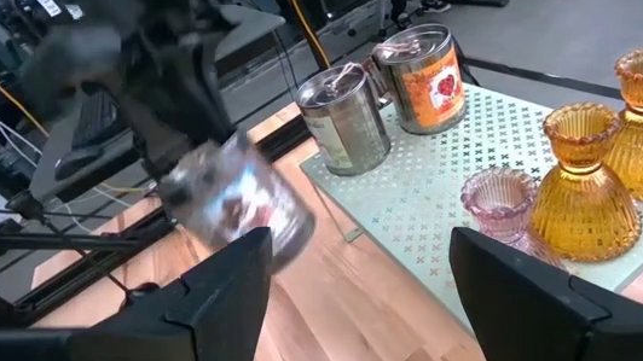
- Depth to the spot at (x=126, y=80), please. Use a full sentence.
- The camera is separated from the spot at (x=126, y=80) by 0.265 m.
- Which one is more in the foreground, the spot at (x=337, y=63) or the spot at (x=498, y=127)? Use a full sentence.
- Between the spot at (x=337, y=63) and the spot at (x=498, y=127), the one more in the foreground is the spot at (x=498, y=127).
- Tell me if the spot at (x=413, y=198) is farther away than the spot at (x=277, y=88). Write 1 for yes and 0 for no.
- 0
